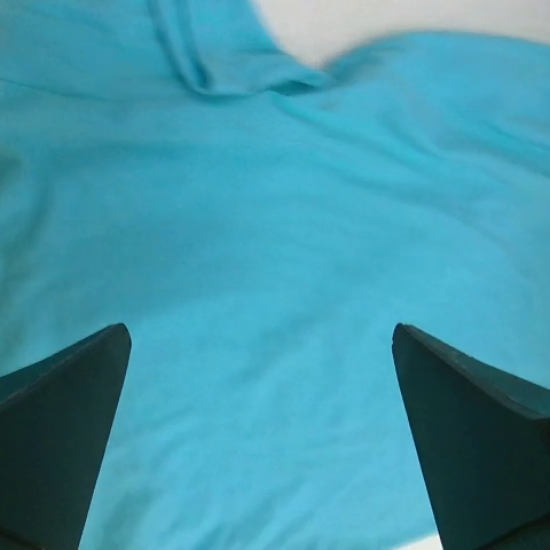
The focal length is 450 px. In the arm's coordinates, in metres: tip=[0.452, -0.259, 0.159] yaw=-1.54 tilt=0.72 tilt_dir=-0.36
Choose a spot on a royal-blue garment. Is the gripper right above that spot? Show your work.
Royal-blue garment: pixel (117, 160)
Going straight down, the gripper lands at: (183, 263)
Error right in the picture ≈ -0.035 m
Error up in the picture ≈ 0.062 m
Picture right, in the arm's axes = (cos(yaw), sin(yaw)) = (cos(-1.54), sin(-1.54)) = (0.031, -1.000)
Picture up, in the arm's axes = (-sin(yaw), cos(yaw)) = (1.000, 0.031)
Move = error right × picture right + error up × picture up = -0.035 × (0.031, -1.000) + 0.062 × (1.000, 0.031) = (0.061, 0.037) m
Goal = tip + move = (0.452, -0.259) + (0.061, 0.037) = (0.513, -0.222) m
Length of the move = √(0.061² + 0.037²) = 0.071 m
Lined up (within 0.02 m)? 0.071 ≥ 0.02, so no
